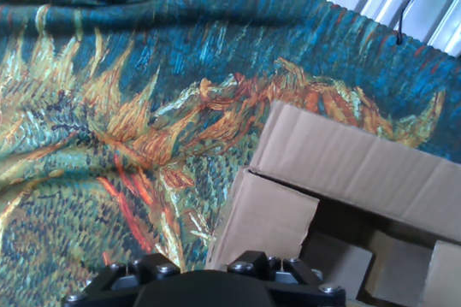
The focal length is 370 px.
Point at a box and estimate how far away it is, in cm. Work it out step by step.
Position in the image: (316, 154)
Edge pixels: (364, 209), (388, 140)
Span in pixels = √((388 - 364)² + (209 - 140)²) = 73 px
Real span ≈ 5.2 cm
Distance = focal length · real span / span in pixels = 370 · 5.2 / 73 = 26.4 cm
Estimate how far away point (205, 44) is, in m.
0.414
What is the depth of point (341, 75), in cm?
40.7
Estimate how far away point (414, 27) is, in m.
0.404
